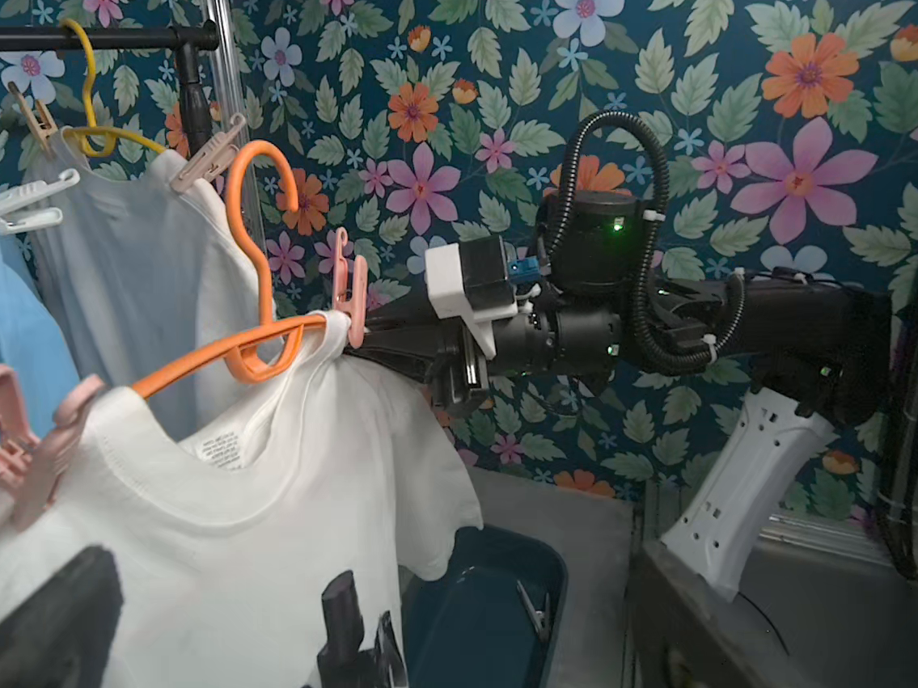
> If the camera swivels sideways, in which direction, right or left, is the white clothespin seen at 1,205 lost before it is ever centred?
Right
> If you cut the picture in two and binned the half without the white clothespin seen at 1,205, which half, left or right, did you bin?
Right
